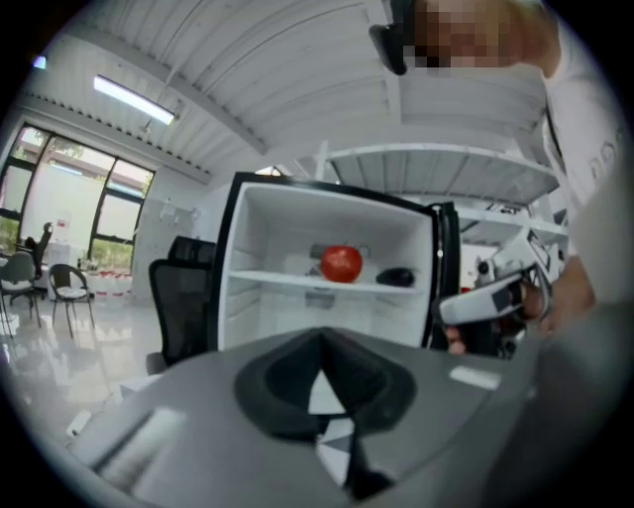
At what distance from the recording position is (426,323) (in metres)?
0.241

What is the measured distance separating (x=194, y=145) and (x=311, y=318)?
332.3cm

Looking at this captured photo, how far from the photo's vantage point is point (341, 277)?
0.255m

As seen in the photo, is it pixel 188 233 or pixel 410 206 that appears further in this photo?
pixel 188 233

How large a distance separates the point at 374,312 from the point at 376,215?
0.949 ft

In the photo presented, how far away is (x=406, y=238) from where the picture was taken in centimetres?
33.1

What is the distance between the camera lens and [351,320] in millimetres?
430

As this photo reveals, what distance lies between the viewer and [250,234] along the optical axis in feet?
0.943

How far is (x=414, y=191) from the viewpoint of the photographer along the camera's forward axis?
1132mm

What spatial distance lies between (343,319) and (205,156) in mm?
3512

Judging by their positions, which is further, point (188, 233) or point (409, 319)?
point (188, 233)

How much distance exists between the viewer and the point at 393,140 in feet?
4.356

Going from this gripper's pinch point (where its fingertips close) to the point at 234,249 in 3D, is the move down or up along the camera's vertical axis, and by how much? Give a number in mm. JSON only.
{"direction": "up", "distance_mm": 61}

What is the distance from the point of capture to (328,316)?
16.83 inches

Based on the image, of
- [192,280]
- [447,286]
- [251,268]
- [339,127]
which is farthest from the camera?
[339,127]

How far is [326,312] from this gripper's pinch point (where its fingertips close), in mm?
341

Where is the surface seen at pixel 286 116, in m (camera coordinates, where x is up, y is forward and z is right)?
(1.730, 1.466, -0.393)

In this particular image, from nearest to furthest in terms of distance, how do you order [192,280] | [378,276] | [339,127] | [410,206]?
[410,206] → [378,276] → [192,280] → [339,127]

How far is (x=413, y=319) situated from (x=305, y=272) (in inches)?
11.83

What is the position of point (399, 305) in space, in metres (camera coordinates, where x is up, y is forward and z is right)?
(-0.120, 0.317, 0.192)

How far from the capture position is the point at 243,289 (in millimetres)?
283

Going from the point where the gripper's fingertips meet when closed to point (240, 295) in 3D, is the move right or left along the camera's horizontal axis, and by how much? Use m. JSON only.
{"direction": "left", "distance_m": 0.161}

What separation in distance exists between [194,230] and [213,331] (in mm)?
3499

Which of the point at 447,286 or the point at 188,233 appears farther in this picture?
the point at 188,233

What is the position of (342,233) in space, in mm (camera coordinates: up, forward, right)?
(58, 417, 68)

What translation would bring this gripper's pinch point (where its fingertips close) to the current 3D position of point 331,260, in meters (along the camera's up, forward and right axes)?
(0.043, 0.149, 0.015)

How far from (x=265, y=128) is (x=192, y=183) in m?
2.165
